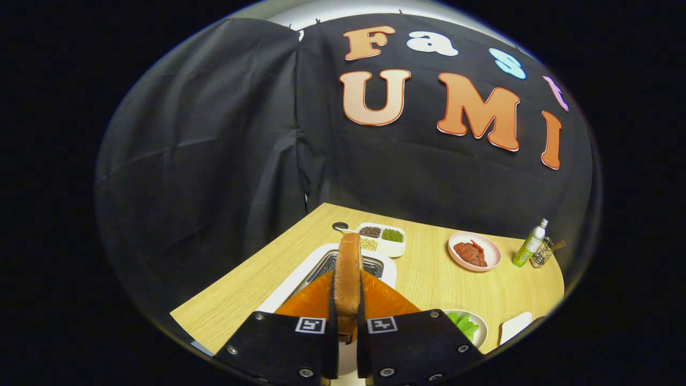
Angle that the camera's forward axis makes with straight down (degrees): 69
